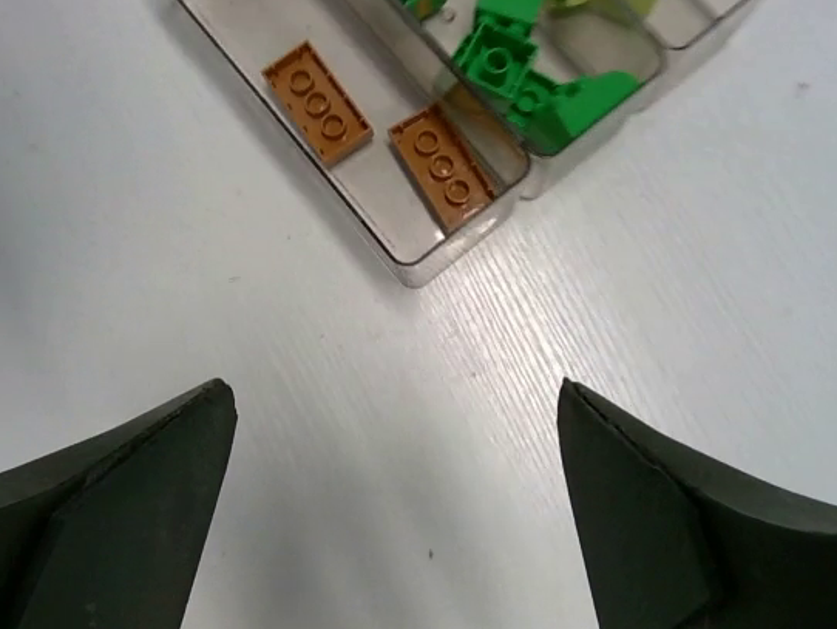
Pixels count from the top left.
<question>What's the approach distance from the fingertips to the orange brick at pixel (332, 125)?</question>
<answer>211 mm</answer>
<question>To center the gripper on the orange brick at pixel (332, 125), go left or right?</question>
<answer>left</answer>
